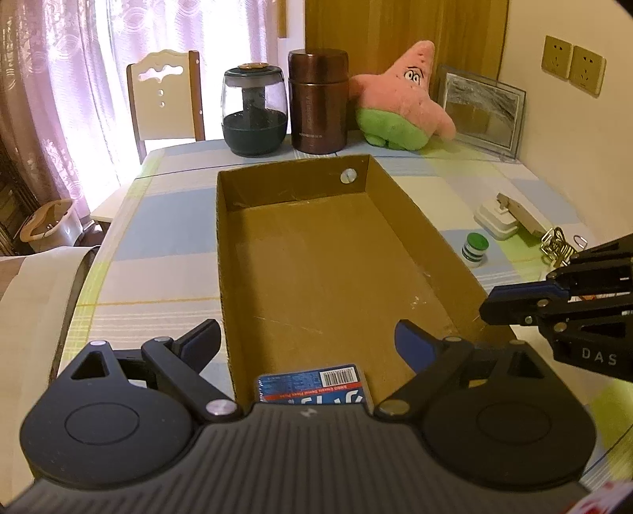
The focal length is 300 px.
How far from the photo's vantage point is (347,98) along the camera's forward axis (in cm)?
49.7

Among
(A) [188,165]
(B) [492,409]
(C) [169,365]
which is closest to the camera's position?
(B) [492,409]

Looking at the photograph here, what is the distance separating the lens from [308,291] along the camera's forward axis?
305 mm

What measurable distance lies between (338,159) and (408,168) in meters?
0.177

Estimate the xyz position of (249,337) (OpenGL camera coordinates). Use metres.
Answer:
(-0.055, -0.080, -0.264)

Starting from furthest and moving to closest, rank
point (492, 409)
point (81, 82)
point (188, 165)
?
point (81, 82) → point (188, 165) → point (492, 409)

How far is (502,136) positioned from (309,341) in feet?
2.059

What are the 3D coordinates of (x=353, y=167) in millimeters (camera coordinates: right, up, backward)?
(65, 119, -407)

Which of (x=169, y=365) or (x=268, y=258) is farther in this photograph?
(x=268, y=258)

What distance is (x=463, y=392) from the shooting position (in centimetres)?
5.9

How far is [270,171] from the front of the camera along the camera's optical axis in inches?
14.91

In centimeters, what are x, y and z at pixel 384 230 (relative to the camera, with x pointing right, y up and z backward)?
(9.8, 2.6, -37.3)

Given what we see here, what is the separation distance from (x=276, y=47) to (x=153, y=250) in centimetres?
122.6

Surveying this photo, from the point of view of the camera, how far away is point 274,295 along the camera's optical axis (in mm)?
301

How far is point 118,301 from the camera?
287 mm

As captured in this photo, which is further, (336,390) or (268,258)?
(268,258)

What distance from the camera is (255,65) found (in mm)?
438

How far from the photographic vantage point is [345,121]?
0.533 metres

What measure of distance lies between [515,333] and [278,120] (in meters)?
0.503

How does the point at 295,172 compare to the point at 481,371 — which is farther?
the point at 295,172

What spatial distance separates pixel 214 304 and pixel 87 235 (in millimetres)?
1753

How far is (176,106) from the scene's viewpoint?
1.003 m

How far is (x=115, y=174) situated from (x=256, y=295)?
1524 mm
